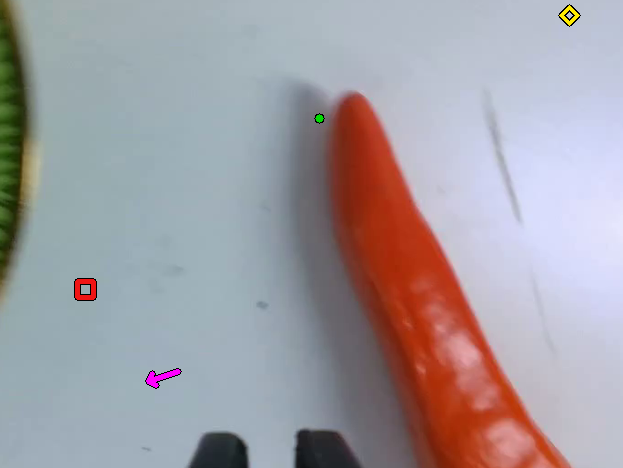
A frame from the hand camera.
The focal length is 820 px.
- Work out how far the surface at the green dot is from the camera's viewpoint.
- 22.4 cm
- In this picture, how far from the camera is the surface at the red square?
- 21.2 cm
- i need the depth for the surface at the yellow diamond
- 24.3 cm
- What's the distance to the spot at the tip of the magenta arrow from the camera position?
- 22.2 cm
